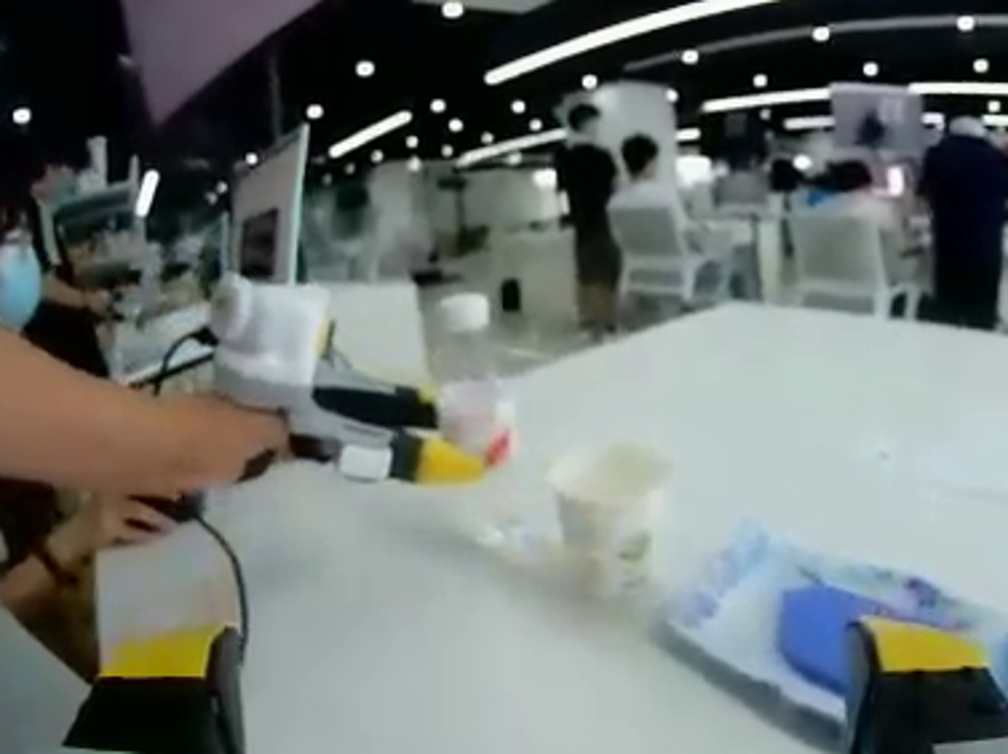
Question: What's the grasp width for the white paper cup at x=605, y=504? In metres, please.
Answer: 0.057 m

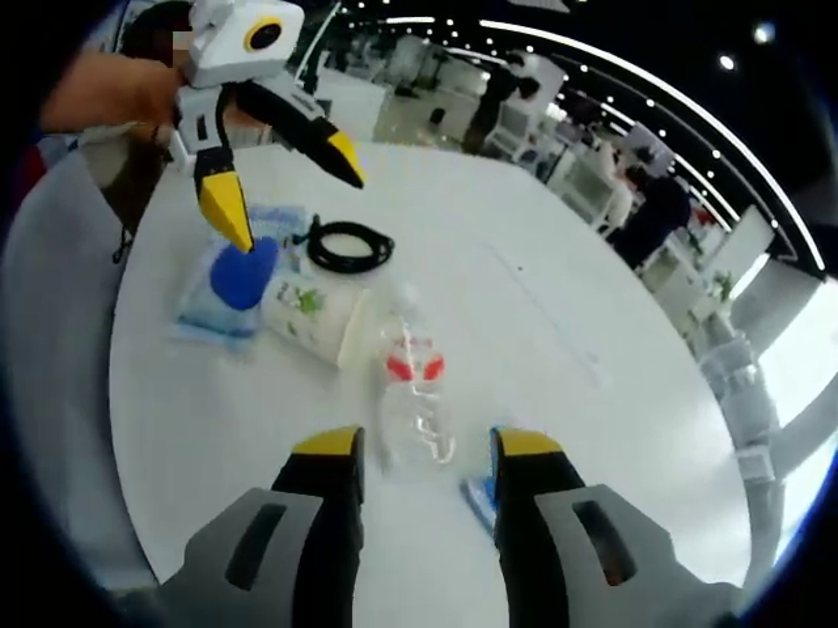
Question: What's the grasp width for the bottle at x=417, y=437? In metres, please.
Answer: 0.046 m

